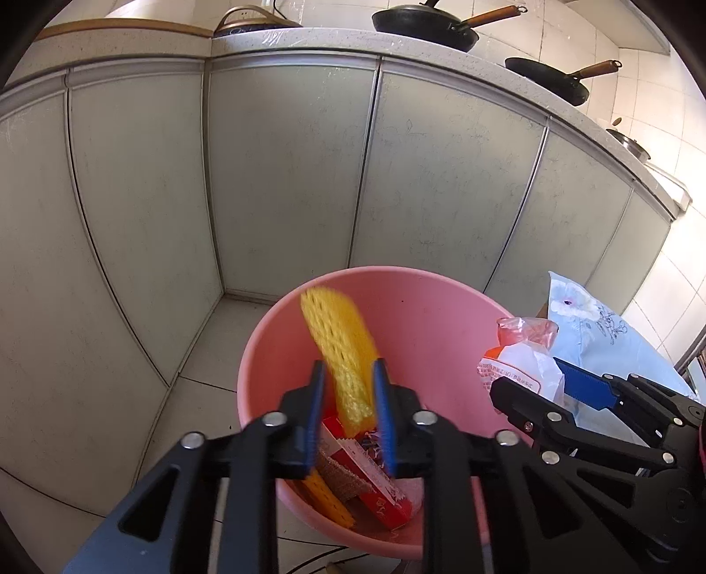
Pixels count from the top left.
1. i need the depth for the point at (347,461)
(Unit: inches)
8.8 in from the camera.
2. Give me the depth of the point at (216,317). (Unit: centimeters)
The depth is 76.7 cm.
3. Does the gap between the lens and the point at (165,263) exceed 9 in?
Yes
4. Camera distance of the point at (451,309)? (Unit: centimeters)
Approximately 24.7 cm.
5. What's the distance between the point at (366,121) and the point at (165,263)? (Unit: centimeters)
Roughly 52.0 cm in a straight line.
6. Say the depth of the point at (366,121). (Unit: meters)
Looks like 0.477 m.
